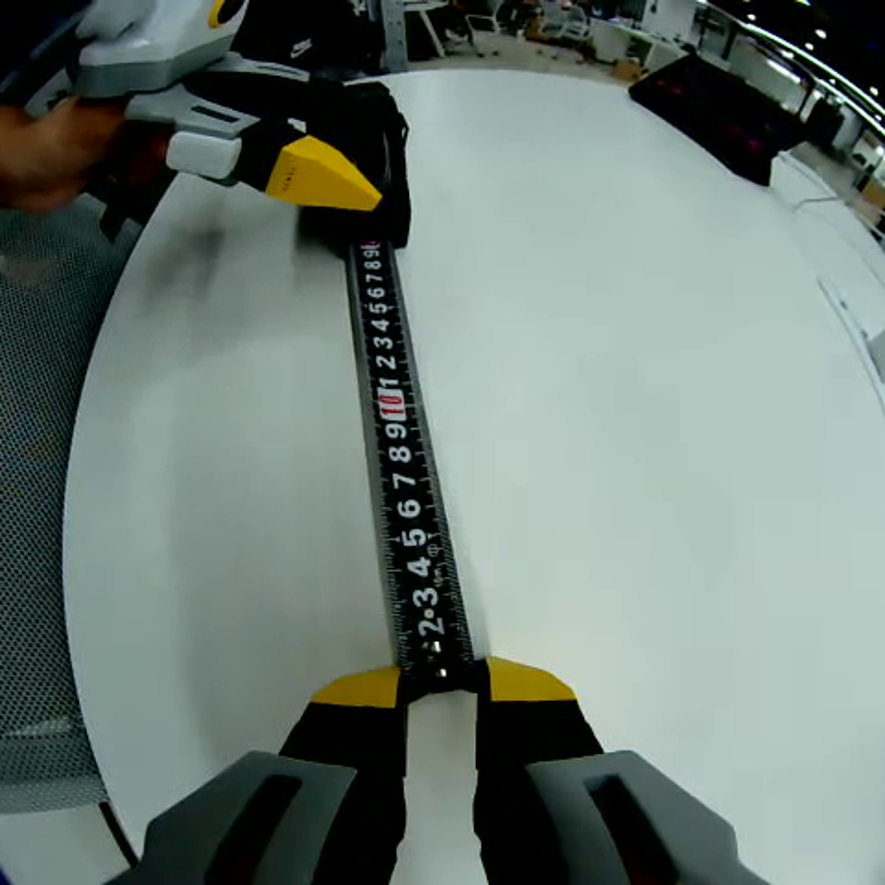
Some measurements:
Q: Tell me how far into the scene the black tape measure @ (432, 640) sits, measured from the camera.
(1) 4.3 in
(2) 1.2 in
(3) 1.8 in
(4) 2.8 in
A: 1
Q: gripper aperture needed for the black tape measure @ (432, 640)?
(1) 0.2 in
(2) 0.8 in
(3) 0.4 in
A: 2
